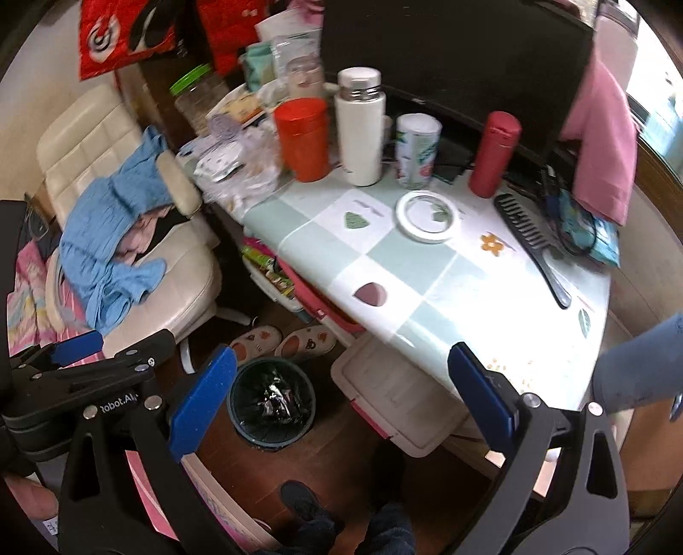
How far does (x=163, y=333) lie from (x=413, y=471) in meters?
1.018

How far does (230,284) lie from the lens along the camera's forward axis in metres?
1.180

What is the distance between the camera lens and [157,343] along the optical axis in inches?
4.85

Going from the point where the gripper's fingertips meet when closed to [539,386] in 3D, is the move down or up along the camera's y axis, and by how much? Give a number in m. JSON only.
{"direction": "down", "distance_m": 0.111}

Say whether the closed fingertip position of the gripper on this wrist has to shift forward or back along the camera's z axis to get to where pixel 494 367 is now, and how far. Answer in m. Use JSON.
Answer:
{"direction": "forward", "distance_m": 0.141}

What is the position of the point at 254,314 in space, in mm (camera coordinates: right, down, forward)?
(-383, 179, 1099)

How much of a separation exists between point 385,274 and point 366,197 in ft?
0.491

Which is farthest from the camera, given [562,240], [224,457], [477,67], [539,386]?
[224,457]

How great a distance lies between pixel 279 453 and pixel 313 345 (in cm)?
46.2

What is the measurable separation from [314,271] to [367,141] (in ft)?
0.680

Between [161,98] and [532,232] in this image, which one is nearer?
[532,232]

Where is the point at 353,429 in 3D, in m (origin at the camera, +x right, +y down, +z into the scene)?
(0.042, 0.579, 0.861)

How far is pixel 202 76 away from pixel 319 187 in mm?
453

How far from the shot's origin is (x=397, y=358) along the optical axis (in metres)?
0.481

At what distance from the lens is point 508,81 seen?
0.889 ft

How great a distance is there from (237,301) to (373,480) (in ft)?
3.115

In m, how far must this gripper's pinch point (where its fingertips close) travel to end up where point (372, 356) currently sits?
0.380

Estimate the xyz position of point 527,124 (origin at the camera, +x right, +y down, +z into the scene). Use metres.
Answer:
(0.304, -0.244, 0.301)

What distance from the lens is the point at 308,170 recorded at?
1.401 feet

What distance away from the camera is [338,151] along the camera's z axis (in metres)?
0.493

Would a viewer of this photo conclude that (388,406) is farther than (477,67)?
Yes

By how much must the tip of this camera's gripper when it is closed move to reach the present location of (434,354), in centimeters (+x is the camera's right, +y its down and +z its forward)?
(10.7, 5.9, 15.9)

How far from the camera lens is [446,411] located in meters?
0.424

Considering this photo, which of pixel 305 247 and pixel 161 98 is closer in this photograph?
pixel 305 247

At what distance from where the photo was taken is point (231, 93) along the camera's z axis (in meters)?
0.469

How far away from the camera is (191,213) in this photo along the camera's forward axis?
582 millimetres

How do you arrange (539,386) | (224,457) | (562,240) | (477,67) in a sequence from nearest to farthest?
1. (539,386)
2. (477,67)
3. (562,240)
4. (224,457)
